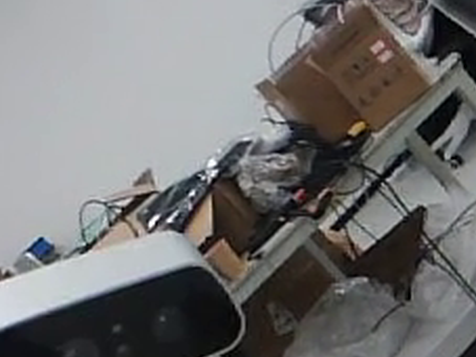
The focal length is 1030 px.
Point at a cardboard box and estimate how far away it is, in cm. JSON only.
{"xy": [353, 49], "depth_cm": 301.5}
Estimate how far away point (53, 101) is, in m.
4.437
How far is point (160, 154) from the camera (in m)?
4.549
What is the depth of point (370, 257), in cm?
339.8
